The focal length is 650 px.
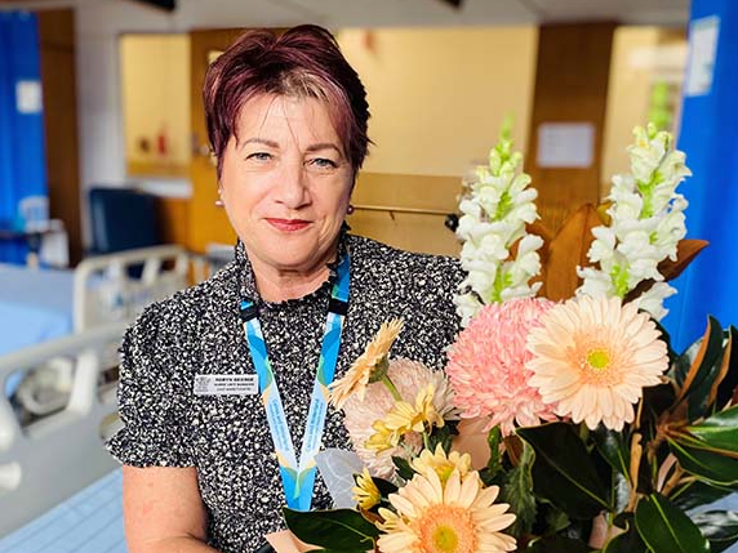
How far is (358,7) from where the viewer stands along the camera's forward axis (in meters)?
4.86

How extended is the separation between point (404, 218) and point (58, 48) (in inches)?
220

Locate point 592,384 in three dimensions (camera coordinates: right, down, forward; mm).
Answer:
(159, 77, 466)

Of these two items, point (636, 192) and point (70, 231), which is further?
point (70, 231)

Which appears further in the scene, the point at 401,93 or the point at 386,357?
the point at 401,93

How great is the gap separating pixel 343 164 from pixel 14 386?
247 centimetres

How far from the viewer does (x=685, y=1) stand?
4.20m

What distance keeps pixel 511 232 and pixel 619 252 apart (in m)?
0.08

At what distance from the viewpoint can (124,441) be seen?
975mm

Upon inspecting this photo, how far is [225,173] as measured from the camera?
86 cm

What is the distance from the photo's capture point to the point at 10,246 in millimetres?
5465

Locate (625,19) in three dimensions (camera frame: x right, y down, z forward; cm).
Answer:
(170, -170, 439)

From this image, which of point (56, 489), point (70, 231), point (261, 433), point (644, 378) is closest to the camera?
point (644, 378)

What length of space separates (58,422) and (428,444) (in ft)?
4.60

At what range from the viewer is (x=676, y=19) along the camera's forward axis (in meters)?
4.26

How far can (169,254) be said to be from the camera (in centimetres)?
336

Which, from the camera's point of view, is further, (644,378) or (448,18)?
(448,18)

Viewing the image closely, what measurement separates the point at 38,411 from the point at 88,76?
4.39 m

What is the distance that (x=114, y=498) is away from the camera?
1.59 meters

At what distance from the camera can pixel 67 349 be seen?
167cm

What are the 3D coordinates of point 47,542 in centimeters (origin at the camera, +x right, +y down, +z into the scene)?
(-70, 58, 139)

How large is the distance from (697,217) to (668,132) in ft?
5.10

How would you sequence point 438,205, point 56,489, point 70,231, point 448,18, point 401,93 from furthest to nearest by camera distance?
1. point 70,231
2. point 448,18
3. point 56,489
4. point 401,93
5. point 438,205
